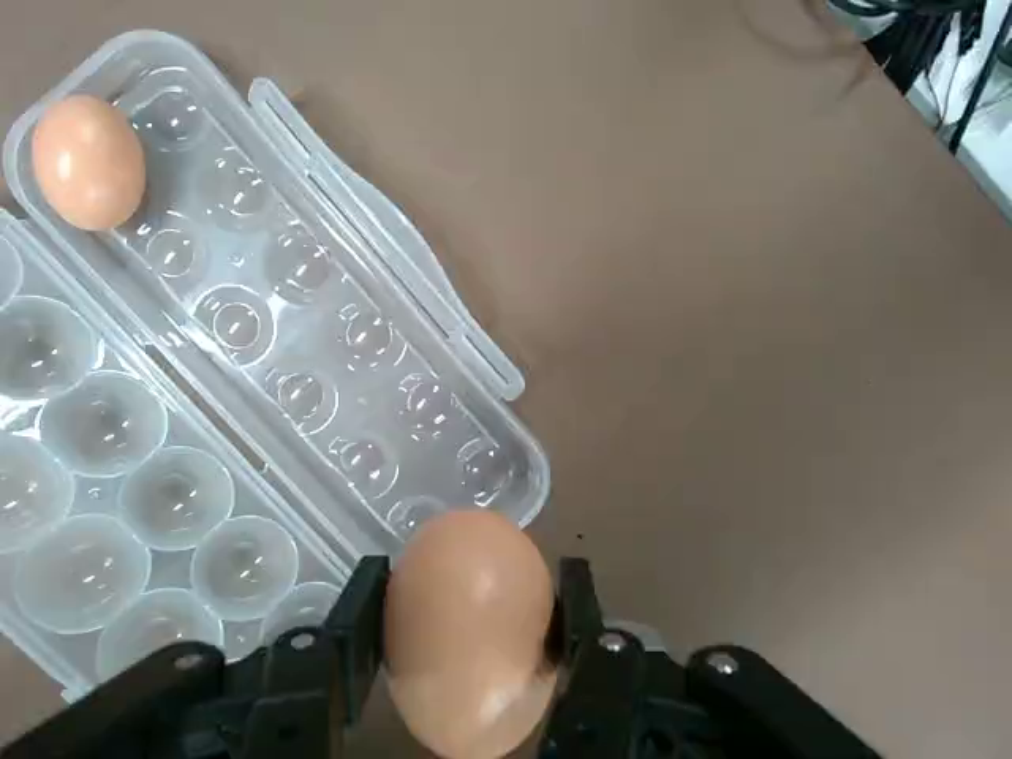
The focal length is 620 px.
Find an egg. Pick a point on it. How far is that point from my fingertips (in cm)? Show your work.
Where the fingertips would meet: pixel (476, 587), depth ≈ 15.6 cm
Egg: pixel (468, 649), depth ≈ 12.8 cm
Ahead = object depth − fingertip depth = 12.8 − 15.6 = -2.8 cm
Right of the fingertips ≈ 0.0 cm
Down from the fingertips ≈ 0.4 cm
Straight-line distance = √(ahead² + right² + down²) = √((-2.8)² + 0.0² + 0.4²) = 2.8 cm
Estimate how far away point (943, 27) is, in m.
0.327
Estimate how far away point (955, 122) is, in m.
0.339
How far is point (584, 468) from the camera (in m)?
0.339
